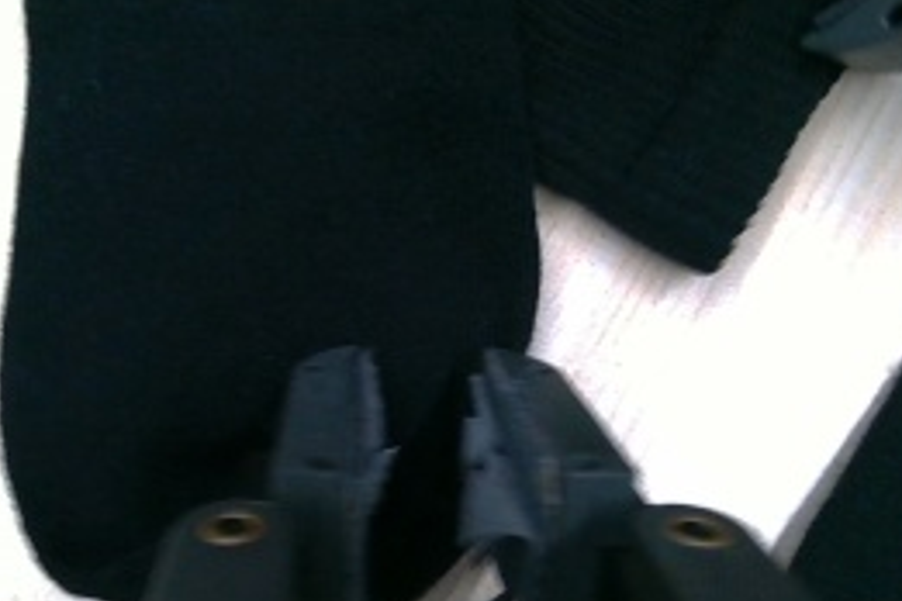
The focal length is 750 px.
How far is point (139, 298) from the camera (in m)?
0.095
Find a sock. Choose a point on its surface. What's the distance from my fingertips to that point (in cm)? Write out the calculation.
Where the fingertips would meet: at (423, 426), depth ≈ 11.4 cm
Sock: at (274, 174), depth ≈ 9.8 cm
Forward = object depth − fingertip depth = 9.8 − 11.4 = -1.6 cm
Right of the fingertips ≈ -2.1 cm
Down from the fingertips ≈ -3.4 cm
Total distance = √(forward² + right² + down²) = √((-1.6)² + (-2.1)² + (-3.4)²) = 4.3 cm
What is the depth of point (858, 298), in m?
0.116
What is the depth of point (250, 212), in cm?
9.7
